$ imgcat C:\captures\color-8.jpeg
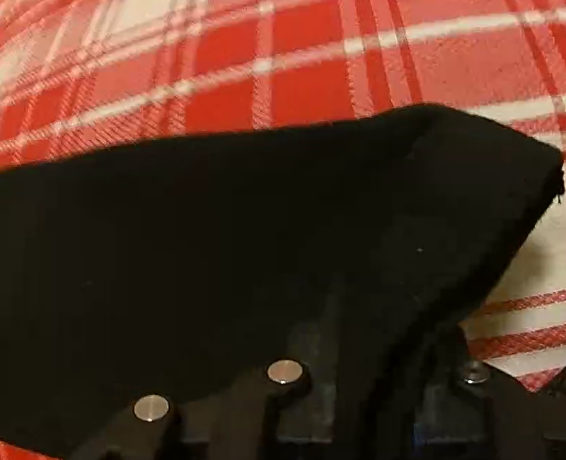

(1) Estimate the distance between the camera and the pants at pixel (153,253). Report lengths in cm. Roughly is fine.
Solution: Depth: 15 cm.
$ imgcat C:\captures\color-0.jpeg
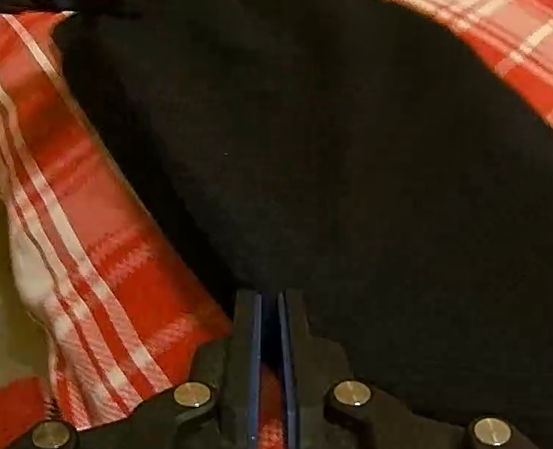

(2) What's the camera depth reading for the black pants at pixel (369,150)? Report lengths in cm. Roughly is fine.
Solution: Somewhere near 17 cm.
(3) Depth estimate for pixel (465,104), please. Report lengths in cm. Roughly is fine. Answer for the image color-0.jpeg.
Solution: About 17 cm.
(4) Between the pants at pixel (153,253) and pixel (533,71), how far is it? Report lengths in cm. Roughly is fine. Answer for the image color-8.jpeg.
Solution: Around 15 cm, point to point.
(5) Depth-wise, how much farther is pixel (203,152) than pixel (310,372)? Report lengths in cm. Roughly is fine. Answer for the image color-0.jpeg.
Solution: About 8 cm.
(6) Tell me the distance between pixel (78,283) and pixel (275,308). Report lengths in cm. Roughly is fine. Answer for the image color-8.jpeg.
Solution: It's about 8 cm.
